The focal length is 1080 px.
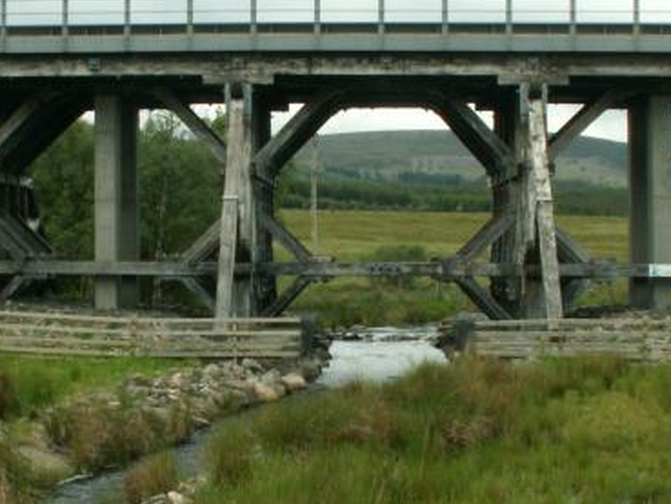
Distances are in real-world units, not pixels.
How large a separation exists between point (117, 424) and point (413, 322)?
34.3 meters

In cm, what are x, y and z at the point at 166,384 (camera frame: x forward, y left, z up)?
(1840, 290, -227)

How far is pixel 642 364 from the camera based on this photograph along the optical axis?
2037 centimetres

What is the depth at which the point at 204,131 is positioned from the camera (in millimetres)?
25844

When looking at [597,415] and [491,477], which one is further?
[597,415]

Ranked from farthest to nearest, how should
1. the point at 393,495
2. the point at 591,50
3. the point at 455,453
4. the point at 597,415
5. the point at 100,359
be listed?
the point at 591,50
the point at 100,359
the point at 597,415
the point at 455,453
the point at 393,495

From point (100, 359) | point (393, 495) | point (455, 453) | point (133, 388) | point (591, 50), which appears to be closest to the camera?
point (393, 495)

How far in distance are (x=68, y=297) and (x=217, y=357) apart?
13.3m

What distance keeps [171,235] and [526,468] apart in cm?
3618

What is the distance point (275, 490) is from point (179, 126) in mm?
48137

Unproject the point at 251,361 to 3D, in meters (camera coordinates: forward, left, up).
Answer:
(22.33, 1.74, -2.26)

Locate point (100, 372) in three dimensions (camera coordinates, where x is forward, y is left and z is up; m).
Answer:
(19.35, 4.24, -2.17)

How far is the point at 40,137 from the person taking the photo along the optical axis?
30.4m

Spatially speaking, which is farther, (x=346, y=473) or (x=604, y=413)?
(x=604, y=413)

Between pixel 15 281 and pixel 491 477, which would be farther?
pixel 15 281

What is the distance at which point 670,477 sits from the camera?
11600 millimetres

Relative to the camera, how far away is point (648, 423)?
562 inches

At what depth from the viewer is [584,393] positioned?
1715cm

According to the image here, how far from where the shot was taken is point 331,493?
9.57m

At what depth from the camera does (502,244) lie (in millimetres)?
29339

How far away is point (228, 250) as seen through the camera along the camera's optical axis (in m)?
24.4

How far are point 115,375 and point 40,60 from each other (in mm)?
9778

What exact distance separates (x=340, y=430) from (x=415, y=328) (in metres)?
30.6
